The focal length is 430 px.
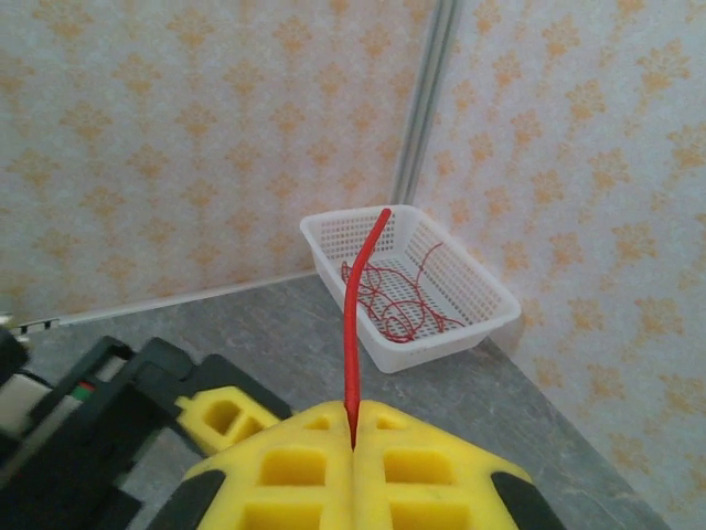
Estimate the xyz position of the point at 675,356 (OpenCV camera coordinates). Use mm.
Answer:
(376, 112, 504)

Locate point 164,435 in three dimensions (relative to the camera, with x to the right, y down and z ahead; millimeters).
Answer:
(-239, 216, 531)

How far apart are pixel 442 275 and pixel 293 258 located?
0.30 meters

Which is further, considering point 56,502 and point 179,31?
point 179,31

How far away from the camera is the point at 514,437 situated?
23.86 inches

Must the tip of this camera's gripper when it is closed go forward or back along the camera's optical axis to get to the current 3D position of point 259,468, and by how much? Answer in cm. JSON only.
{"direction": "back", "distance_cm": 2.7}

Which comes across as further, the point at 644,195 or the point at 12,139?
the point at 12,139

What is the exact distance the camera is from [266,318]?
718 millimetres

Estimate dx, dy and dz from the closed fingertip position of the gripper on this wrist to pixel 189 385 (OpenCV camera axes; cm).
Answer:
(-5.9, 0.8, 5.5)

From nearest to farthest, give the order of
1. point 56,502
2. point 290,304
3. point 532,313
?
point 56,502, point 532,313, point 290,304

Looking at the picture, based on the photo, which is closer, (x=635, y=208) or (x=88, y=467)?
(x=88, y=467)

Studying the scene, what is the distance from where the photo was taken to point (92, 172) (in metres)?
0.61

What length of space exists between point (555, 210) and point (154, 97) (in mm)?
583

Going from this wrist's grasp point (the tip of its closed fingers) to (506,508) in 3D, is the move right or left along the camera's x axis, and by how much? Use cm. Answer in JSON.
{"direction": "right", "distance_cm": 1.9}

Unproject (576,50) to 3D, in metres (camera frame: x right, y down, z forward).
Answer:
(0.280, -0.270, 0.547)

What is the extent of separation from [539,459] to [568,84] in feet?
1.66

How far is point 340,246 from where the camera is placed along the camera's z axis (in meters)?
0.85

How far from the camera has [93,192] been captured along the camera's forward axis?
62.6 cm

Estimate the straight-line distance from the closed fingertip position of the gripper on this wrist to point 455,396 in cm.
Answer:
59.7

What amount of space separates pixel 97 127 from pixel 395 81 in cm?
47.3

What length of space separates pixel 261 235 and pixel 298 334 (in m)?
0.22

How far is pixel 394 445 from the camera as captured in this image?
72 mm

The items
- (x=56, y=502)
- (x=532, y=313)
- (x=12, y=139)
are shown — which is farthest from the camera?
(x=532, y=313)

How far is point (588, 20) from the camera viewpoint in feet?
1.73

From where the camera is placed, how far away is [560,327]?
0.64 meters

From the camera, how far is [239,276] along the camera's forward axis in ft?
2.77

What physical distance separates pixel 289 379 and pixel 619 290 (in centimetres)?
46.3
